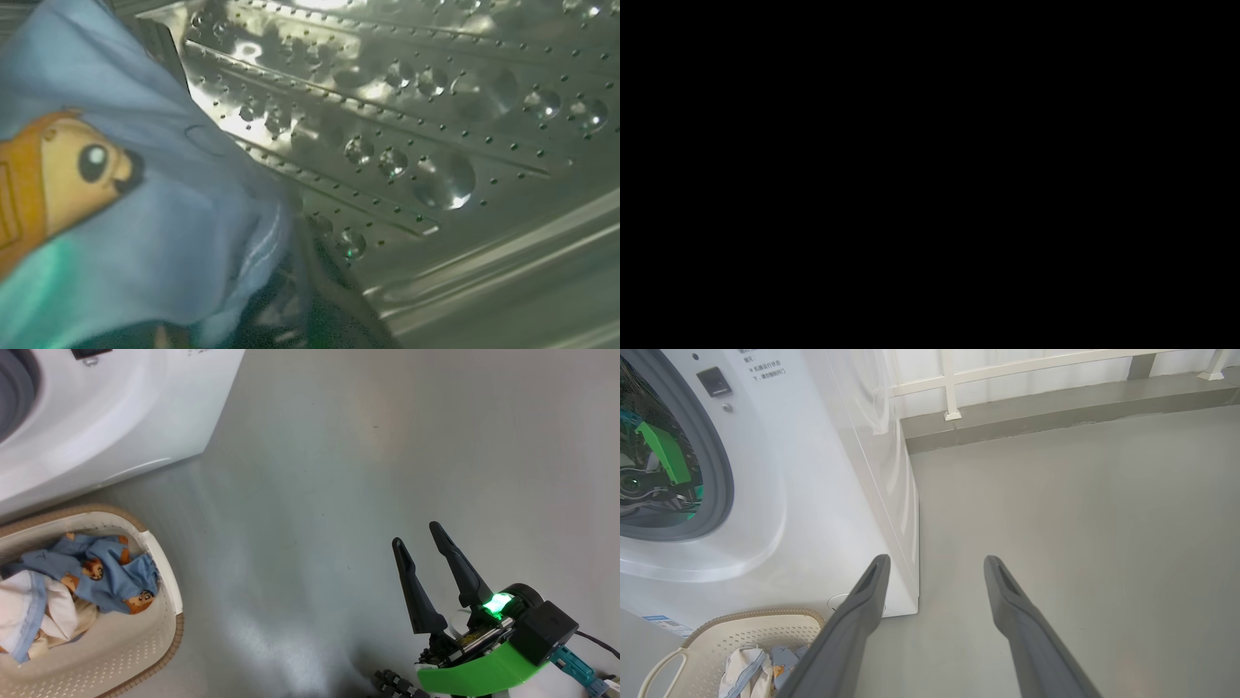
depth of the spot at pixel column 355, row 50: 238 millimeters
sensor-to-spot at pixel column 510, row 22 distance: 213 millimeters
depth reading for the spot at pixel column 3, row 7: 248 millimeters
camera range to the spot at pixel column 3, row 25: 246 millimeters
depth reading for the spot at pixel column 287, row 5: 260 millimeters
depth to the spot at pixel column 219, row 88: 252 millimeters
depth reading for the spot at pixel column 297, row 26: 254 millimeters
